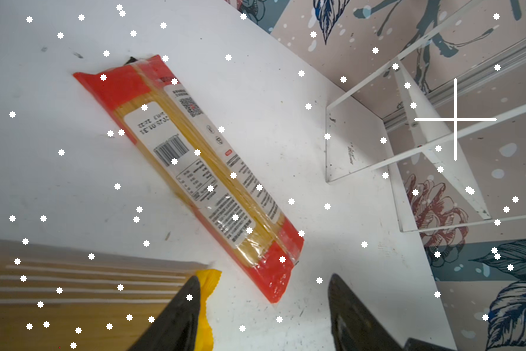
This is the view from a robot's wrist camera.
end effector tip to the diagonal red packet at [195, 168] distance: 0.143 m
